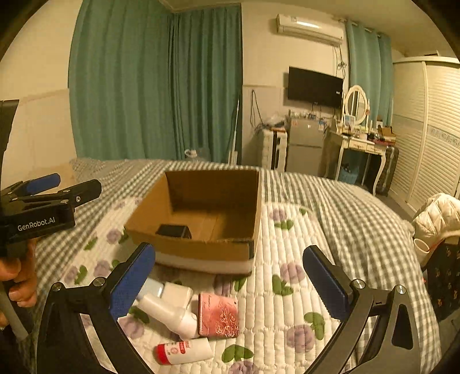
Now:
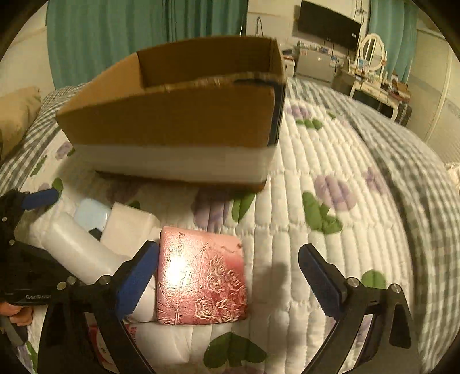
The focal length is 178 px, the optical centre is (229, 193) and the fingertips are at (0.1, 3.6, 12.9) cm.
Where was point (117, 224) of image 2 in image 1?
[170, 292]
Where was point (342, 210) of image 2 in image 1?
[295, 283]
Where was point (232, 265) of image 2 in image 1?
[232, 311]
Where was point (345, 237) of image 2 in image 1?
[295, 296]
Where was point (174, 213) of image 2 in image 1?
[203, 287]
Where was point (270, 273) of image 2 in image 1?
[254, 315]
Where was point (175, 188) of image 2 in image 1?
[202, 274]
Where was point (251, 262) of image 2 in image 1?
[244, 310]
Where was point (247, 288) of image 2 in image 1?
[239, 322]
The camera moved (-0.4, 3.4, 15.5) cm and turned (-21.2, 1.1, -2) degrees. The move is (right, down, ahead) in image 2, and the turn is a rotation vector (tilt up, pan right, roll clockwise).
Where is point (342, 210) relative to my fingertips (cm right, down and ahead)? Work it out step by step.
Match in image 1: (295, 283)
Lens distortion: too large to triangulate
Estimated depth ≈ 13.9 cm
Right of the camera ≈ 10.4 cm
Down from the camera ≈ 1.6 cm
Offset = (right, down, depth) − fingertips = (10.4, 1.6, 13.9) − (0.1, 3.6, 12.9) = (10.3, -2.0, 1.0) cm
Would closing now pinch that exact spot? no
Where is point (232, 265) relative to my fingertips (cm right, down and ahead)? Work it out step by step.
Match in image 1: (232, 311)
Lens distortion: too large to triangulate
Estimated depth ≈ 11.7 cm
Right of the camera ≈ 0.2 cm
Down from the camera ≈ 5.1 cm
Offset = (right, down, depth) − fingertips = (0.2, 5.1, 11.7) − (0.1, 3.6, 12.9) = (0.1, 1.5, -1.2) cm
Would closing now pinch that exact spot? maybe
